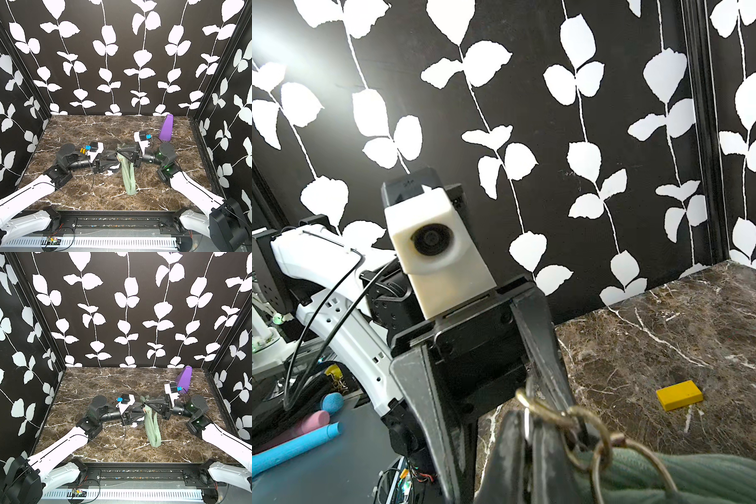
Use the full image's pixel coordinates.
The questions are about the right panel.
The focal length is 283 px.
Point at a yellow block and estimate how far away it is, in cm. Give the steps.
Location: (679, 395)
Edges: (659, 402), (699, 389)
Apparent size = √((699 − 659)² + (402 − 389)²) = 42 px
True size ≈ 6.3 cm
Distance = focal length × true size ÷ apparent size = 283 × 6.3 ÷ 42 = 42.4 cm
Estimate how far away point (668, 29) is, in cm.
62.5
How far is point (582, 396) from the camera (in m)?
0.513
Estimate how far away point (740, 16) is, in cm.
53.1
